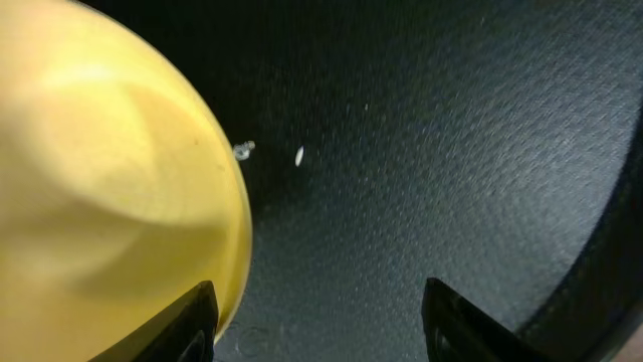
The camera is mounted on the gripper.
camera depth of the spot at pixel column 52, row 118 (centimetres): 12
depth at the spot at pixel column 83, row 53 (centimetres): 11
proximity winner the spot at pixel column 576, row 281 vs the spot at pixel column 92, row 89: spot at pixel column 92, row 89
camera depth of the spot at pixel column 575, row 148 (centimetres): 14
